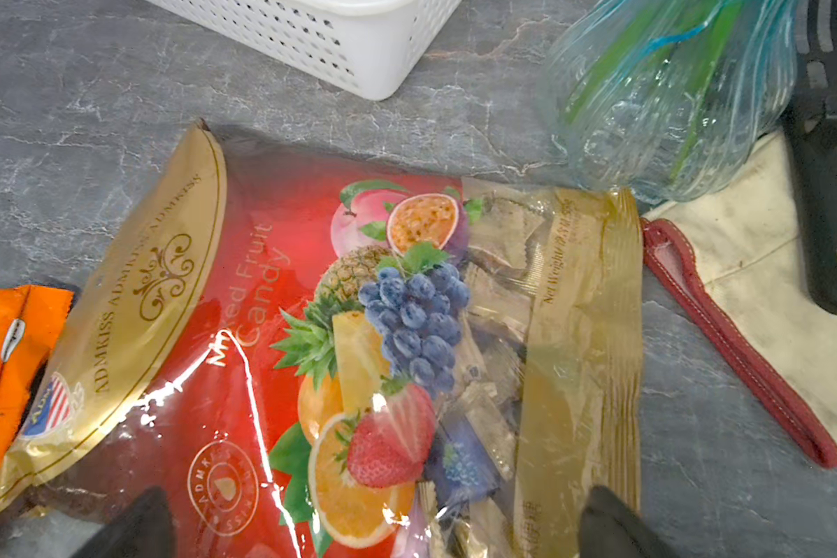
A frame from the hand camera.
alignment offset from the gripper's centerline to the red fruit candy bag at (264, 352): 1.7in left; 1.2in down.
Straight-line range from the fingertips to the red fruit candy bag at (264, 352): 4.2in.
